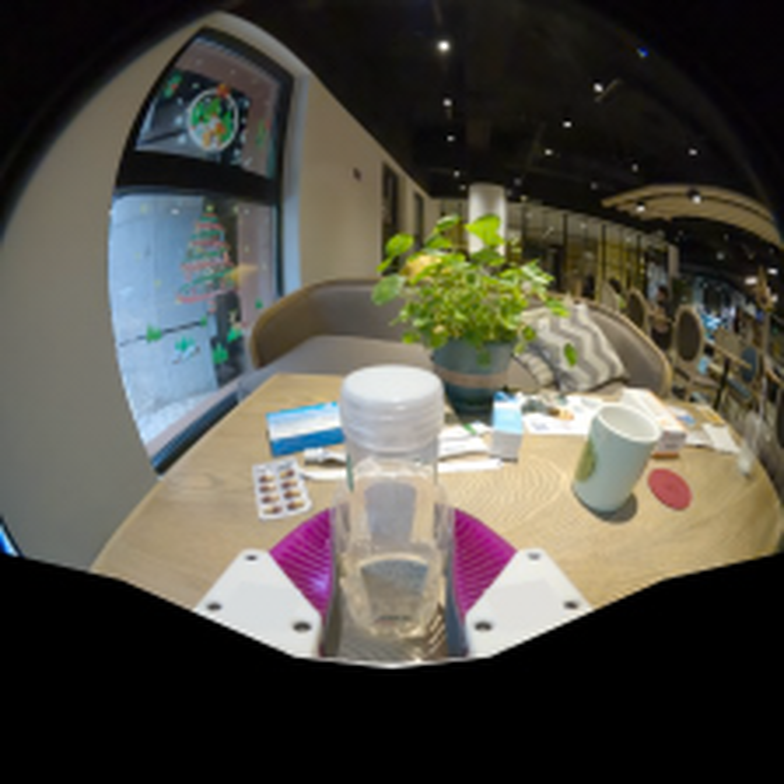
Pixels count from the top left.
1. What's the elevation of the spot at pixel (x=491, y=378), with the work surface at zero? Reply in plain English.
Its height is 55 millimeters.
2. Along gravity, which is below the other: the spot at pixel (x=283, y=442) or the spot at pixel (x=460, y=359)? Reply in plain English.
It's the spot at pixel (x=283, y=442).
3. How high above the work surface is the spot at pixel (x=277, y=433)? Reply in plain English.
Its height is 28 millimeters.
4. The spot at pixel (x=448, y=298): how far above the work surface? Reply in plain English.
It's 171 millimeters up.
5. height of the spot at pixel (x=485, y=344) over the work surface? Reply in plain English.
It's 112 millimeters up.
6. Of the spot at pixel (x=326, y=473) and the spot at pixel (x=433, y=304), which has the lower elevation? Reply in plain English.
It's the spot at pixel (x=326, y=473).
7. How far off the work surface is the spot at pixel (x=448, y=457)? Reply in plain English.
Its height is 0 millimeters.
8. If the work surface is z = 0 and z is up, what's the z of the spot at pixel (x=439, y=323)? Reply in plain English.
It's 139 millimeters up.
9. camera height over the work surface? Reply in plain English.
It's 226 millimeters up.
